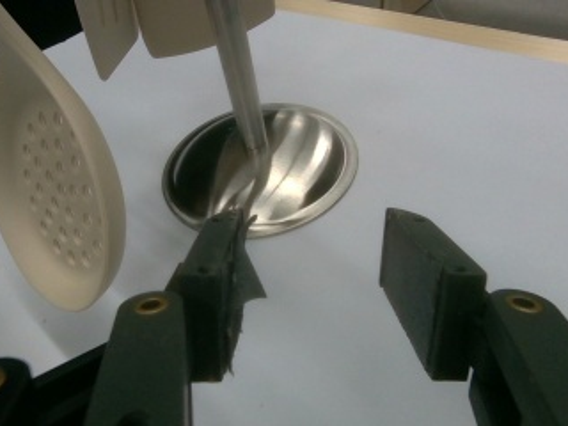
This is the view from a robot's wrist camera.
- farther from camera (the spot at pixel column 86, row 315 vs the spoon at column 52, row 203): The spot at pixel column 86, row 315
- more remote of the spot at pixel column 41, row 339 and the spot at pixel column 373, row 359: The spot at pixel column 41, row 339
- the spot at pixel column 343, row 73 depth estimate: 14.6 inches
